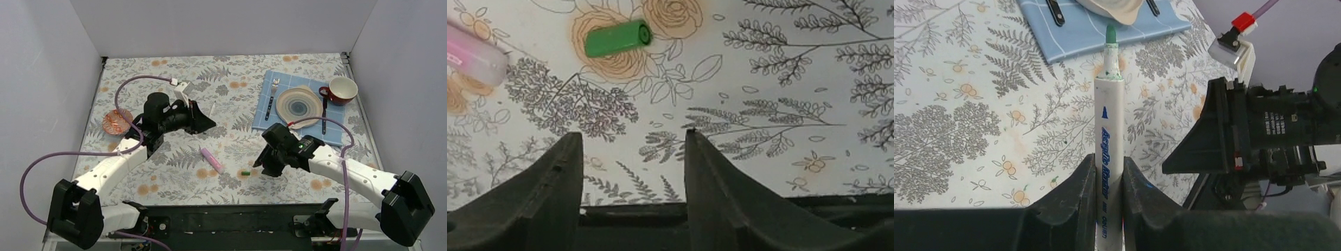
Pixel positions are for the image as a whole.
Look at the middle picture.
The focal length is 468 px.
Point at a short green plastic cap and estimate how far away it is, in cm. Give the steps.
Pixel: (618, 39)
Edge pixels: (614, 24), (620, 52)
Span in pixels = sqrt((620 - 614)^2 + (52 - 24)^2) = 29 px
Real span ≈ 1.3 cm
Distance = focal length * real span / span in pixels = 468 * 1.3 / 29 = 21.0 cm
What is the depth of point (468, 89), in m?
0.293
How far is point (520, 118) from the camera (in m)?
0.290
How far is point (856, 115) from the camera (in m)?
0.188
